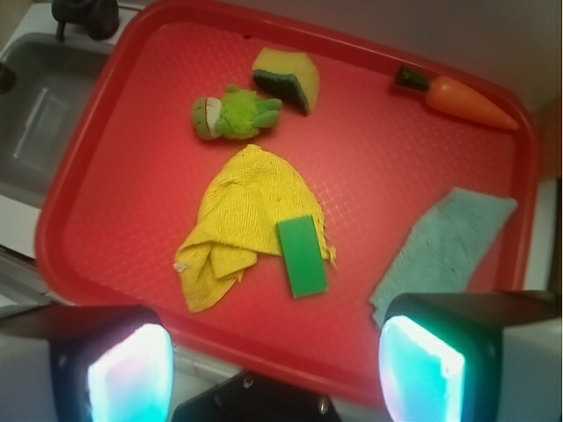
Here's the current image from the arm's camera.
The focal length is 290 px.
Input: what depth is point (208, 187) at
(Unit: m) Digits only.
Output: 0.236
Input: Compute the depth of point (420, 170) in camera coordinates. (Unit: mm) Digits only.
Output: 251
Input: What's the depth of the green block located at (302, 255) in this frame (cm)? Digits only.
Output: 22.7
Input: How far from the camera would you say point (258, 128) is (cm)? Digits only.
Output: 24.0
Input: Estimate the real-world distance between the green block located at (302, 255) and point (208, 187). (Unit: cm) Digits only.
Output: 9.2
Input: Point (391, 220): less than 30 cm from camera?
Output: yes
